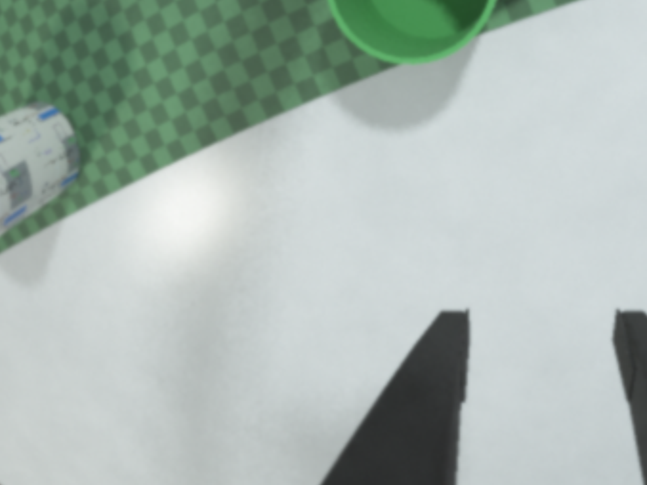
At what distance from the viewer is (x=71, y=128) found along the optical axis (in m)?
0.453

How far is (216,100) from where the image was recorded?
0.411 meters

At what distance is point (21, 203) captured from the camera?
408 millimetres

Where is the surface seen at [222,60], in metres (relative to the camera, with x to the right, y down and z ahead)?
(-0.071, -0.117, 0.397)

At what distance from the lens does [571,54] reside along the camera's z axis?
33.0 cm

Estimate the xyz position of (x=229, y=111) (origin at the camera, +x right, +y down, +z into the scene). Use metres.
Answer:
(-0.066, -0.086, 0.412)

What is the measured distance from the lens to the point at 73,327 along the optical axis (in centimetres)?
56.2

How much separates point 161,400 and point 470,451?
11.34 inches

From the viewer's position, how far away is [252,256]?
0.461 m

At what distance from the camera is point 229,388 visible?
0.533 m

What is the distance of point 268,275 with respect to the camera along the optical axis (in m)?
0.465

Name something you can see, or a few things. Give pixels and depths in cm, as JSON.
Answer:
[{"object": "can", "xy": [0, 172], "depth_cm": 38.4}]
